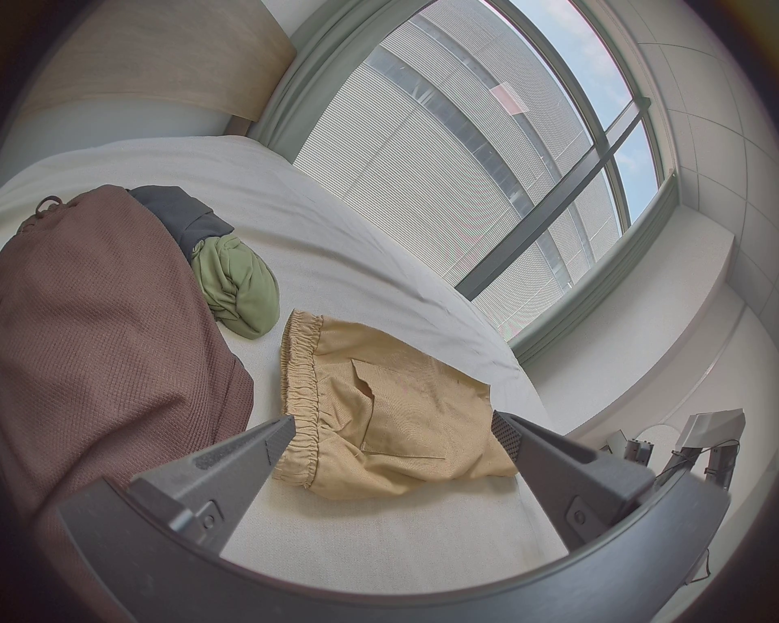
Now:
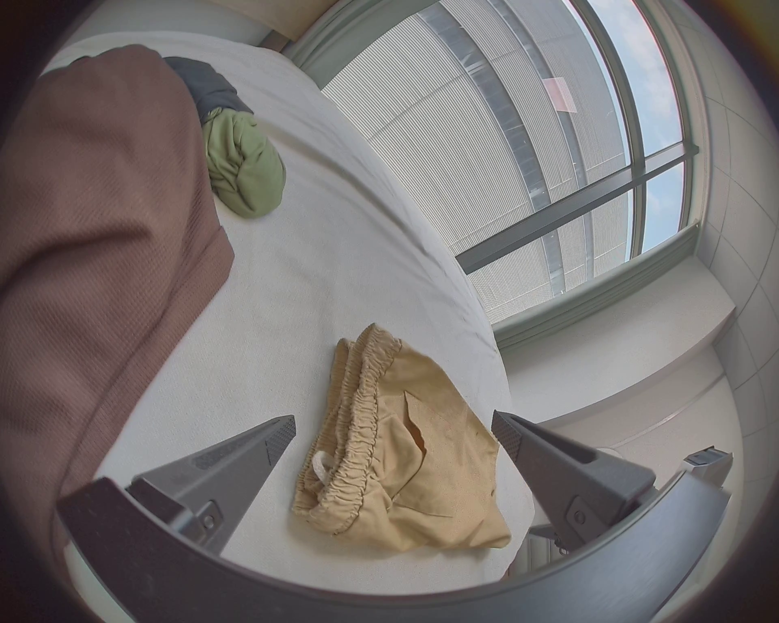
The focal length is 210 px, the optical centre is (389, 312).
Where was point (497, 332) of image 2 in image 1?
[515, 348]
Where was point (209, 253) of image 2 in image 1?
[233, 389]
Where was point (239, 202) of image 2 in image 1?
[243, 327]
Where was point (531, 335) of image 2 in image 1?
[550, 340]
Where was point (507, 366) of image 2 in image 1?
[533, 377]
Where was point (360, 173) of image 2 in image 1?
[345, 244]
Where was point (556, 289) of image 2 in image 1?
[563, 283]
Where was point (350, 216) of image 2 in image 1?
[345, 297]
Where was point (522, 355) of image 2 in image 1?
[547, 361]
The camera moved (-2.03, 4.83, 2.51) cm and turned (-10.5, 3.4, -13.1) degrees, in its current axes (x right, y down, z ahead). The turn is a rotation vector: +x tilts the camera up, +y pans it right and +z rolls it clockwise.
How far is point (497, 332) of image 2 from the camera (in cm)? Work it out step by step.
Same point in image 1: (515, 348)
Lens distortion: too large to triangulate
Estimated depth ≈ 172.8 cm
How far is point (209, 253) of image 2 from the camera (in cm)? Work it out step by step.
Same point in image 1: (233, 389)
Lens distortion: too large to triangulate
Estimated depth ≈ 11.9 cm
